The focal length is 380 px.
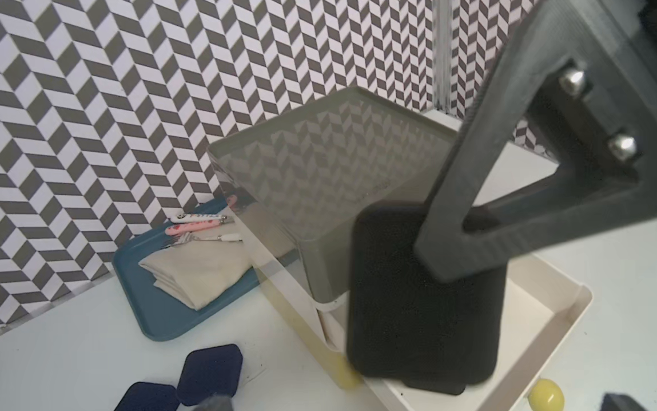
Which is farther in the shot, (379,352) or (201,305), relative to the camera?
(201,305)

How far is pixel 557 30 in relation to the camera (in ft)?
0.294

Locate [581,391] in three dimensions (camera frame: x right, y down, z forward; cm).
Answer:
(27.3, 18.7, 37.9)

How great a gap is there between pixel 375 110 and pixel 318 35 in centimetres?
32.0

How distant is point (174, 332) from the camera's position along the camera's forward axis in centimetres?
53.1

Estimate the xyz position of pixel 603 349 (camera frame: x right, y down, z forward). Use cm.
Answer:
(31.9, 15.7, 40.3)

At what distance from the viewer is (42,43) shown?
505 millimetres

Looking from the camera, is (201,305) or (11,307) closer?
(201,305)

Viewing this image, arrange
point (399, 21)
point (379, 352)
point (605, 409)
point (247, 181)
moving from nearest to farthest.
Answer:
point (605, 409) < point (379, 352) < point (247, 181) < point (399, 21)

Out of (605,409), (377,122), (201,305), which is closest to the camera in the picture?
(605,409)

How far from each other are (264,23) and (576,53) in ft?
2.036

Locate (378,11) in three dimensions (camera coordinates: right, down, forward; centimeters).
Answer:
(10.7, -36.7, 75.3)

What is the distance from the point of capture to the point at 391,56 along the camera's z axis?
0.826 m

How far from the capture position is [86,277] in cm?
66.0

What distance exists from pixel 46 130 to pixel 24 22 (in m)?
0.121

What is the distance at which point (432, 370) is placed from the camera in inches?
4.78

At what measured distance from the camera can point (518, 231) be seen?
105 millimetres

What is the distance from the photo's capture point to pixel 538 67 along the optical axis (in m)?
0.094

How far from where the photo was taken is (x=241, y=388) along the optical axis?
0.464 meters

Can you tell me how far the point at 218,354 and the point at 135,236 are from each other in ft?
0.945

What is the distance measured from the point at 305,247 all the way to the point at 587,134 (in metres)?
0.239

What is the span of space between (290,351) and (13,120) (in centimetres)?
41.8

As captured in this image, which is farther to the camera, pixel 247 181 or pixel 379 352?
pixel 247 181
